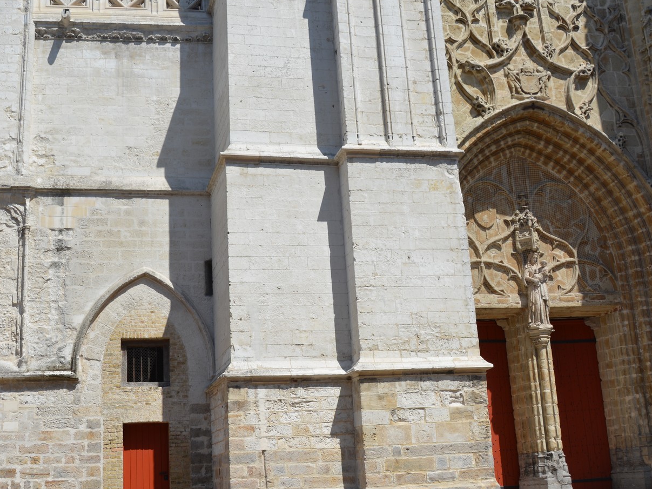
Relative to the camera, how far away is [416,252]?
9789mm

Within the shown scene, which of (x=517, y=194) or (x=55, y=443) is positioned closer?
(x=55, y=443)

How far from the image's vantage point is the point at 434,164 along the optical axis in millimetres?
10180

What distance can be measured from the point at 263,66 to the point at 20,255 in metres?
3.71

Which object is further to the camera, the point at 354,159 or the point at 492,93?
the point at 492,93

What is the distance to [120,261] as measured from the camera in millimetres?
10533

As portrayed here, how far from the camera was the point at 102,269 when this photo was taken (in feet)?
34.2

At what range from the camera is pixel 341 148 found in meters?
9.96

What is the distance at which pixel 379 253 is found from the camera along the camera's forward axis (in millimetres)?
9675

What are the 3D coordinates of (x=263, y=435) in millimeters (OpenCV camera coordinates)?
(-663, 2009, 9036)

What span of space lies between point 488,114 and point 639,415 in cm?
474

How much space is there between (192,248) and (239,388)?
239 centimetres

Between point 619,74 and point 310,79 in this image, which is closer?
point 310,79

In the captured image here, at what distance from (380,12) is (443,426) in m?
5.00

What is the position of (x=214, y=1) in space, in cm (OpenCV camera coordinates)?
(-151, -328, 1147)

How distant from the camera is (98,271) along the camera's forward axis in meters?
10.4

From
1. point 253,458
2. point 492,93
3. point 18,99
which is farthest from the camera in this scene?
point 492,93

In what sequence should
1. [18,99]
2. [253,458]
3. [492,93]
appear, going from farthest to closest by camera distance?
[492,93]
[18,99]
[253,458]

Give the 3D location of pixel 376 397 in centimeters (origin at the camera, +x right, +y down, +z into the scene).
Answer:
(54, 163, 920)

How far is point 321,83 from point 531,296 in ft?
14.4

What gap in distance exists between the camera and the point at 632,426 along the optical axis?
1228cm

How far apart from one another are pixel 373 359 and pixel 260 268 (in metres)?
1.60

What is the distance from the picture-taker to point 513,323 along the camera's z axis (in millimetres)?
12631
